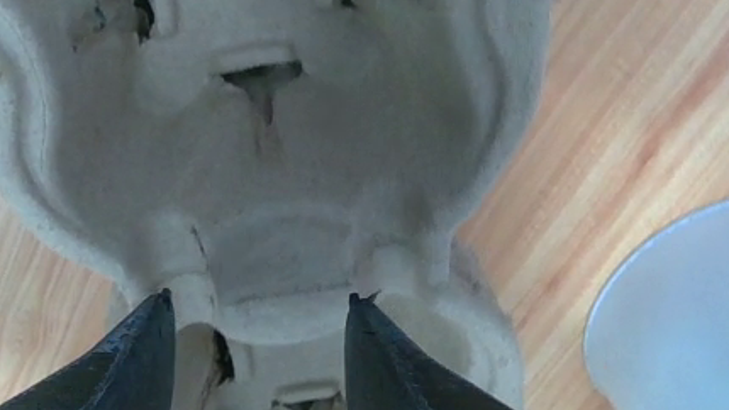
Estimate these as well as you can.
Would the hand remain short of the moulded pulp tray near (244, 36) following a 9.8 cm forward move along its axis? No
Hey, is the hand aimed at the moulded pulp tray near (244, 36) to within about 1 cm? No
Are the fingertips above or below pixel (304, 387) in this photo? Above
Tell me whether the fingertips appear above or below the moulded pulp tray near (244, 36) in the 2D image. Below
